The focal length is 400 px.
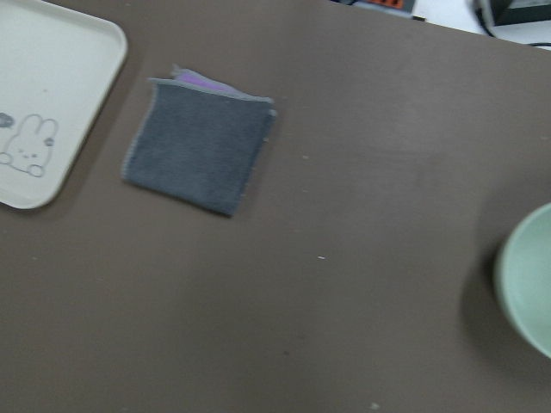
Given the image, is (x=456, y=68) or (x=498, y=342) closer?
(x=498, y=342)

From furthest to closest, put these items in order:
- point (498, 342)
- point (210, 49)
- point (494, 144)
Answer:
point (210, 49)
point (494, 144)
point (498, 342)

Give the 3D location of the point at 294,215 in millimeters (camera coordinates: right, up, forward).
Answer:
(18, -10, 390)

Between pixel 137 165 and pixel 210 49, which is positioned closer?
pixel 137 165

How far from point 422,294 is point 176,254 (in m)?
0.236

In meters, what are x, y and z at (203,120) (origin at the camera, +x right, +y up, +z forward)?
(-0.075, 0.086, 0.408)

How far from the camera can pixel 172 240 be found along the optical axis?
394 mm

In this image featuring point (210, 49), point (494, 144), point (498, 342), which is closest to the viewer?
point (498, 342)

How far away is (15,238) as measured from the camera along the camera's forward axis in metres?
0.407

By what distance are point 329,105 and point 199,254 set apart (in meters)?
0.200

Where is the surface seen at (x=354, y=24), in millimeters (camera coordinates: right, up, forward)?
(83, 194, 427)

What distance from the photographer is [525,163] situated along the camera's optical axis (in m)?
0.383

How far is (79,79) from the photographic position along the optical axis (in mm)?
437

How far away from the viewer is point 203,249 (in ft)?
1.279

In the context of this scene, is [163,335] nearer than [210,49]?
Yes

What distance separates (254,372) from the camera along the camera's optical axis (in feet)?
1.192

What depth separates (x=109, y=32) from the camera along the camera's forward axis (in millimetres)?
445

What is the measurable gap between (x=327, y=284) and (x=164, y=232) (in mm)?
168

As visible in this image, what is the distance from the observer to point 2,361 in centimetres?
38.3

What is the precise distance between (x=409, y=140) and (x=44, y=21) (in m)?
0.430

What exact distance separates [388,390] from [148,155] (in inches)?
12.54

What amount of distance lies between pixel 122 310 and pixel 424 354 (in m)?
0.283

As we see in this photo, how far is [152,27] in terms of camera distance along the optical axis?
17.53 inches
